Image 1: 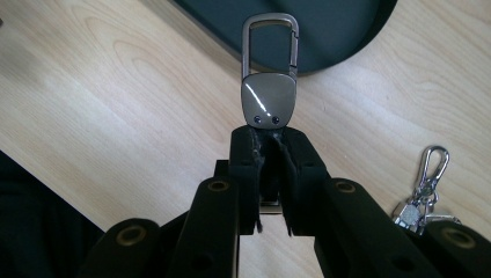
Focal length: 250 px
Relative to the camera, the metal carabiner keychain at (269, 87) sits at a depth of 9.8 cm.
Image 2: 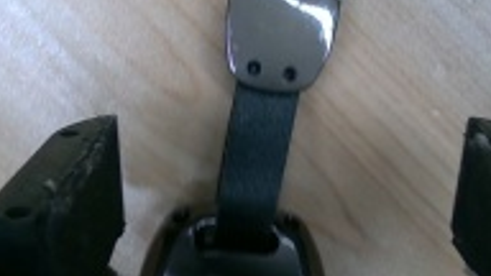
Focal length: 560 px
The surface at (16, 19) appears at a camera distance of 11.1 cm.
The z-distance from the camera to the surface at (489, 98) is 11.4 cm.
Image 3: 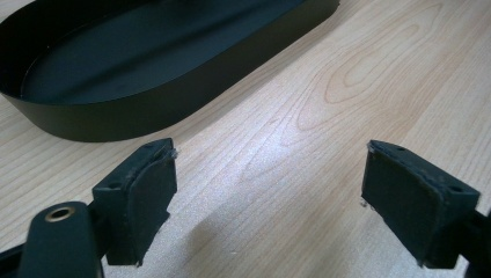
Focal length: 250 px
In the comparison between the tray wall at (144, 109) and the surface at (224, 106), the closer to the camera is the tray wall at (144, 109).
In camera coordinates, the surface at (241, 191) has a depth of 12.4 cm.
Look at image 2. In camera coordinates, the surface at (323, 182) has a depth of 11.9 cm.
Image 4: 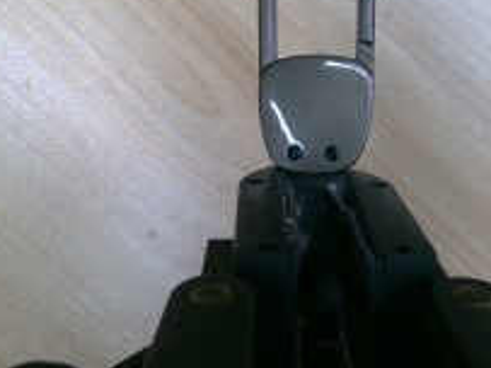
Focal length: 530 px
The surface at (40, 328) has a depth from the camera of 16.5 cm.
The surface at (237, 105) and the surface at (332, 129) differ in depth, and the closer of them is the surface at (332, 129).
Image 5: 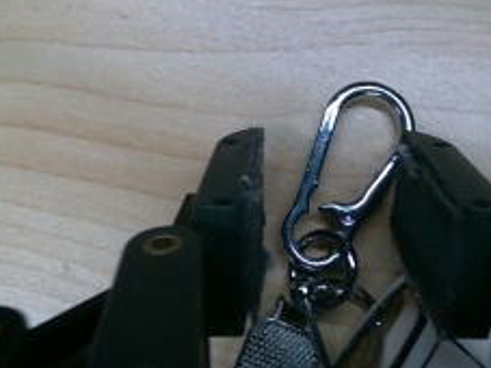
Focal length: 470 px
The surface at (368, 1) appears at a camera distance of 11.2 cm.
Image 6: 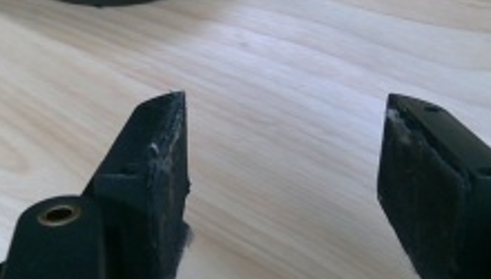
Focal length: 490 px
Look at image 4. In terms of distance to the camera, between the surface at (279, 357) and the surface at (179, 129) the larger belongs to the surface at (179, 129).
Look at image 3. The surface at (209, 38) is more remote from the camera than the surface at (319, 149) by 6.3 cm.
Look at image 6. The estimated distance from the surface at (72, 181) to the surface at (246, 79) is 7.3 cm.
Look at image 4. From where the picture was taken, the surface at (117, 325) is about 16.4 cm away.
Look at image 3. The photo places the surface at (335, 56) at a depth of 18.5 cm.
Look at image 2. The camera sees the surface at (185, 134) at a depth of 11.6 cm.
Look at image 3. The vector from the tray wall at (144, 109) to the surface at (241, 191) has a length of 6.6 cm.
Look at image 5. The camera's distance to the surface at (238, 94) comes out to 11.4 cm.
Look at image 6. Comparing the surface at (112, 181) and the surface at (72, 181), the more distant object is the surface at (72, 181).
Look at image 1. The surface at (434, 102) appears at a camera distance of 22.0 cm.
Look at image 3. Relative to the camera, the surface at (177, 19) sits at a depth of 21.9 cm.
